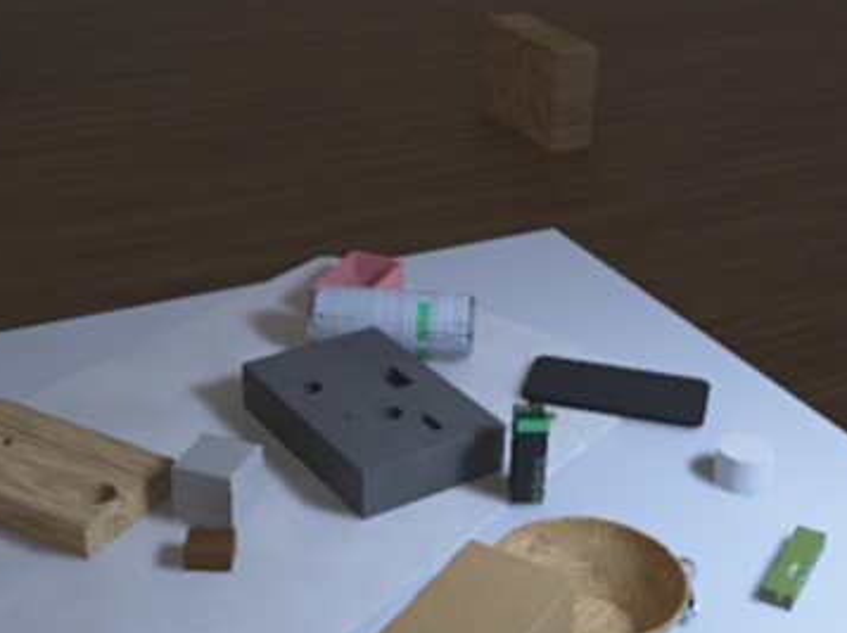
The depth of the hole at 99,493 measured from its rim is 1.3 cm.
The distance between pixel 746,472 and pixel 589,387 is 16.1 cm.
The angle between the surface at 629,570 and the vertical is 31 degrees.
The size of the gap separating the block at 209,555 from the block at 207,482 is 1.5 cm.
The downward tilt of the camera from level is 27 degrees.
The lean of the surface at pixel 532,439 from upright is 0 degrees.
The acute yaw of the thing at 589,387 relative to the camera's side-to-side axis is 15 degrees.
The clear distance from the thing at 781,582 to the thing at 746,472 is 5.3 cm.
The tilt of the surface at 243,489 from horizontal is 90 degrees.
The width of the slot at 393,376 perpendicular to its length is 1.7 cm.
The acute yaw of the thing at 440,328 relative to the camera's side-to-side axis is 5 degrees.
